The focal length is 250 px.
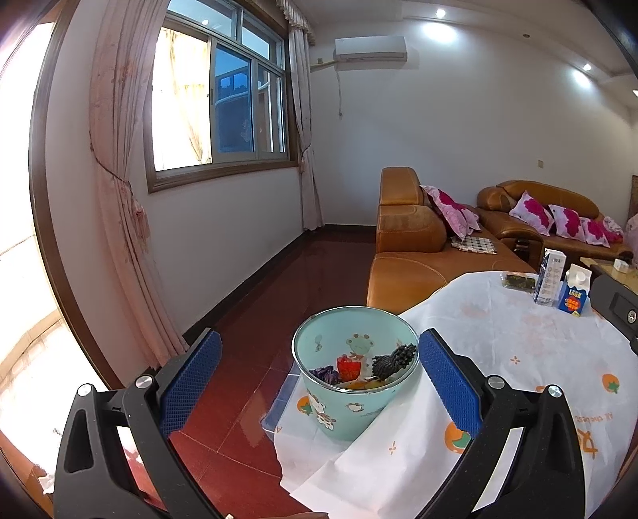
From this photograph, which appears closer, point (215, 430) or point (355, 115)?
point (215, 430)

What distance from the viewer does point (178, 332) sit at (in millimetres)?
951

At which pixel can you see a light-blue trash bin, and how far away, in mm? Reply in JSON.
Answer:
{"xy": [351, 403], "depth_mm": 325}

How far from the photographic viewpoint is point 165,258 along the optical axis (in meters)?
1.030

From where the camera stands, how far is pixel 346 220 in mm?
2919

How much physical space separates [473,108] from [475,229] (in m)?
1.590

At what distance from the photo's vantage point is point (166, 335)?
0.881 meters

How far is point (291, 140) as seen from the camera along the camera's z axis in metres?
2.370

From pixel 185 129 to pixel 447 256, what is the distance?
166.2cm

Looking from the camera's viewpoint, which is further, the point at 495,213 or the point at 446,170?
the point at 446,170

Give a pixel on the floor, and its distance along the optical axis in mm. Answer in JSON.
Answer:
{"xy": [247, 359], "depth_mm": 1157}

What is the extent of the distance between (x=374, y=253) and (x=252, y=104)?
180.2cm

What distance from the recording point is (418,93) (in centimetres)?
212.9

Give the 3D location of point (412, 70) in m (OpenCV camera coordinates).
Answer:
(1.069, -2.193, 2.030)

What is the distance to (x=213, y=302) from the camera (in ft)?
4.619

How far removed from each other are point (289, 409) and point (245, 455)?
44.6 centimetres

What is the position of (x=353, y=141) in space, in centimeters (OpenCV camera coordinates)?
(38.6, -137.9, 254.4)

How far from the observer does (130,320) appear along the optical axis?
790 millimetres

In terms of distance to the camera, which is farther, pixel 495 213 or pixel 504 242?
pixel 495 213
